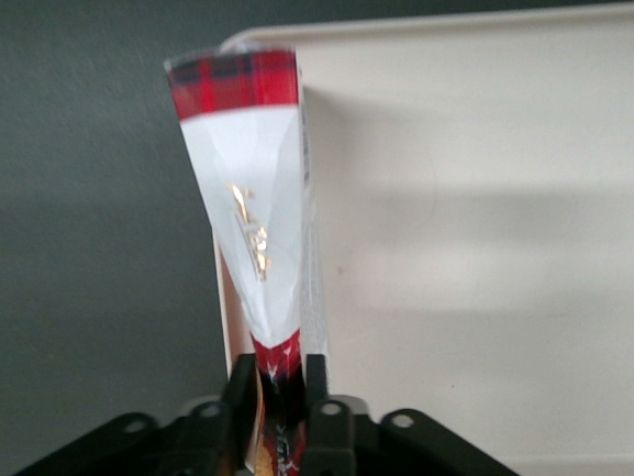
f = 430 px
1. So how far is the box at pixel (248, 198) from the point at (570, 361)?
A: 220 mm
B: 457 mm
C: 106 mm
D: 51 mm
A
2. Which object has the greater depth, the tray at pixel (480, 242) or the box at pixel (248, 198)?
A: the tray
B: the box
A
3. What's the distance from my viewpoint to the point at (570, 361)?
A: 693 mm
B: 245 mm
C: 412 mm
B
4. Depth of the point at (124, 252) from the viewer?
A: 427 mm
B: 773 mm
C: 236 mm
C
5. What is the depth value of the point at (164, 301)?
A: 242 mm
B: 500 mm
A
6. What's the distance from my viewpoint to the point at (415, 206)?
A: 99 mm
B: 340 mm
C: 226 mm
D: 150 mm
C
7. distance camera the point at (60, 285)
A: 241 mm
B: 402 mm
A
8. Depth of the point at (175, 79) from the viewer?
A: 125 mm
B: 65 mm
A
